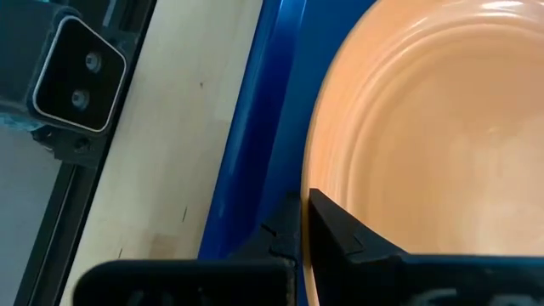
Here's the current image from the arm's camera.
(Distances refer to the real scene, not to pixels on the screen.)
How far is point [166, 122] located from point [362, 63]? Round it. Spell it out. four inches
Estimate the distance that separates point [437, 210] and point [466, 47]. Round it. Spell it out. three inches
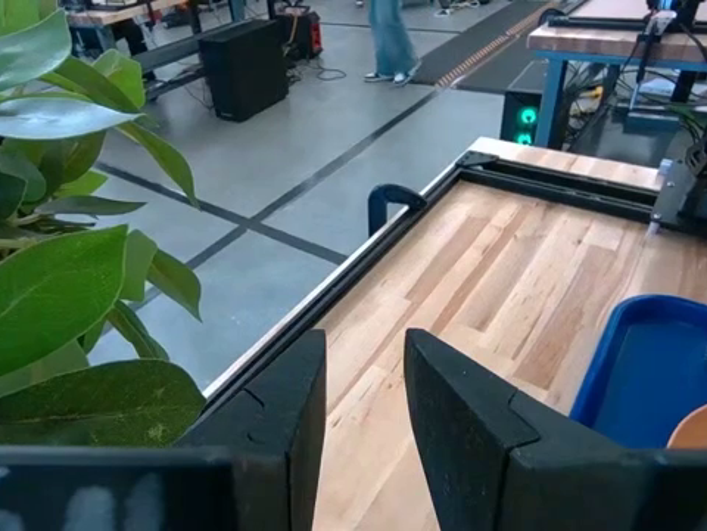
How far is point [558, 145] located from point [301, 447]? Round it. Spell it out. ninety inches
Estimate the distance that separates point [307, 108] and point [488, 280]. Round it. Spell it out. one hundred thirty-eight inches
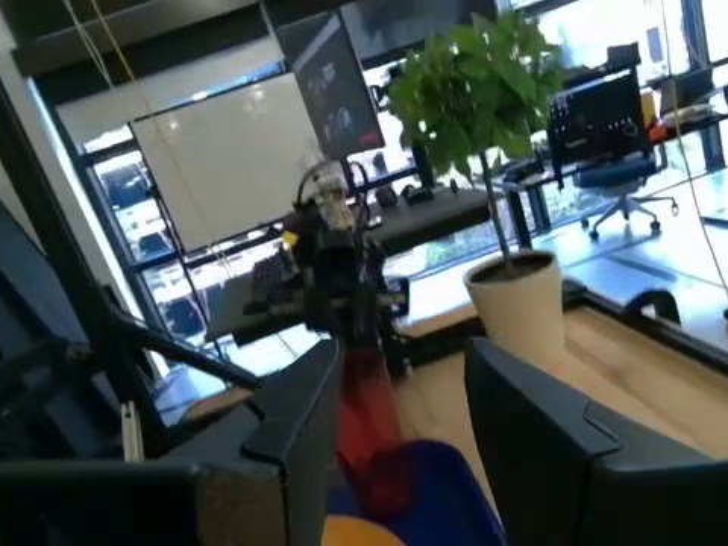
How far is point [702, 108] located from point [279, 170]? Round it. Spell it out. ninety-six inches
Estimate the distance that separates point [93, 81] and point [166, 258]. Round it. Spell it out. forty-nine inches
